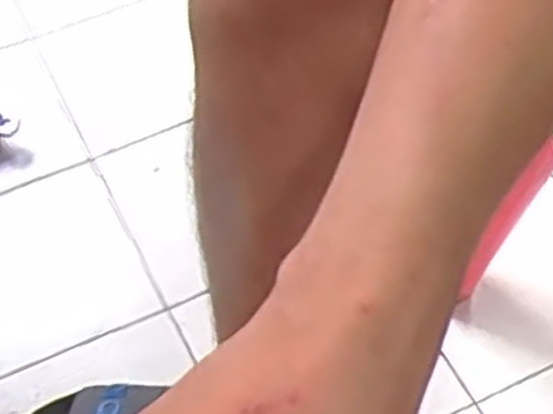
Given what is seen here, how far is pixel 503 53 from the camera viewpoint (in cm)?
26.4

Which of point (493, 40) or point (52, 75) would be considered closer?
point (493, 40)

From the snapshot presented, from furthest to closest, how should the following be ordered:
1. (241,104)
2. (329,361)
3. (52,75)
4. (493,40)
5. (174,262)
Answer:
(52,75), (174,262), (241,104), (493,40), (329,361)

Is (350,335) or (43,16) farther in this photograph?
(43,16)

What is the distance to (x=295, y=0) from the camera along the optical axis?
35.6 cm

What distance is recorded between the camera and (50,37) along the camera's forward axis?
99.7 centimetres

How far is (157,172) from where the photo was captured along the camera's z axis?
898 millimetres

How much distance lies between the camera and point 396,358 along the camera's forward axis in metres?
0.24

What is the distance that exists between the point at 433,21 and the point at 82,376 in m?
0.57

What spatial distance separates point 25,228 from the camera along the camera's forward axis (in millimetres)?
867

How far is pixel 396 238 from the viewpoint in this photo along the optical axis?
24.7cm

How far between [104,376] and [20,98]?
1.082 ft

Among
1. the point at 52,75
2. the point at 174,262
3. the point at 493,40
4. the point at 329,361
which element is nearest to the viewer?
the point at 329,361

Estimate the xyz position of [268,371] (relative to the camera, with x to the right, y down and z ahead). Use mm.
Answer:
(-2, 45, 244)

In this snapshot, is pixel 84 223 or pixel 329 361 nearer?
pixel 329 361

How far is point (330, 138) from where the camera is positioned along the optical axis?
41.3 centimetres

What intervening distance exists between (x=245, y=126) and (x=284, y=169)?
0.095ft

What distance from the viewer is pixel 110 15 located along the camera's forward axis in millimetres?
1025

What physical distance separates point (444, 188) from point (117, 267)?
2.040ft

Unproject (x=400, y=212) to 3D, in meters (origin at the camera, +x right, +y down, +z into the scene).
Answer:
(0.034, 0.002, 0.248)

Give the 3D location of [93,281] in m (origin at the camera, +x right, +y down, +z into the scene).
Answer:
(-0.172, 0.070, 0.832)

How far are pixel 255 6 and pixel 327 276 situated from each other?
15.6cm

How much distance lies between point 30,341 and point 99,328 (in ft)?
0.20
